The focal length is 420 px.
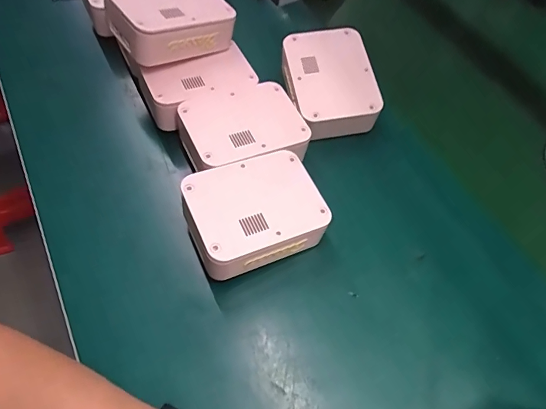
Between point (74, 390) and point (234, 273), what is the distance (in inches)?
6.35

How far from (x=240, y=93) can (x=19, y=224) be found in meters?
0.938

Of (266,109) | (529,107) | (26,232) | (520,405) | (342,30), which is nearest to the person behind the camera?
(520,405)

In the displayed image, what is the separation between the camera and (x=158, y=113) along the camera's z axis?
0.472 meters

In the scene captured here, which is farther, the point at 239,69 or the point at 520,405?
the point at 239,69

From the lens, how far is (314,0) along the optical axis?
2.132 ft

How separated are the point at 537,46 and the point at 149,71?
593 millimetres

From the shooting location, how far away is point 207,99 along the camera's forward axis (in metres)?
0.482

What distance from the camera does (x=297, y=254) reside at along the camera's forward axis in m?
0.434

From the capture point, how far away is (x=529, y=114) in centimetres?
58.3

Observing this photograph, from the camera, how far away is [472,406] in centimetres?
36.8

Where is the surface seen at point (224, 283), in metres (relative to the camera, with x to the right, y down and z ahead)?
(-0.048, 0.078, 0.415)

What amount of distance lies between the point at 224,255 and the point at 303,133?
6.79 inches

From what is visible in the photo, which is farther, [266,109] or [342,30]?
[342,30]

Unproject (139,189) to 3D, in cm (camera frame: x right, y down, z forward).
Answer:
(-15.3, -1.7, 48.3)

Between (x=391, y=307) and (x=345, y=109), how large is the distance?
220 millimetres

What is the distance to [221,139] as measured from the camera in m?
0.446

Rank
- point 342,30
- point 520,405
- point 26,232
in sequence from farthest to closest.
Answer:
point 26,232
point 342,30
point 520,405

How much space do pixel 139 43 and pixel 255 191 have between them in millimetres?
207

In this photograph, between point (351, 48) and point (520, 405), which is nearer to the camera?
point (520, 405)

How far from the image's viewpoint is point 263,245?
1.264 feet

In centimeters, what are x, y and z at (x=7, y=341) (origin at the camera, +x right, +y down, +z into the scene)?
(-20.0, 10.3, 32.1)

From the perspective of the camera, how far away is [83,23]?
0.740m
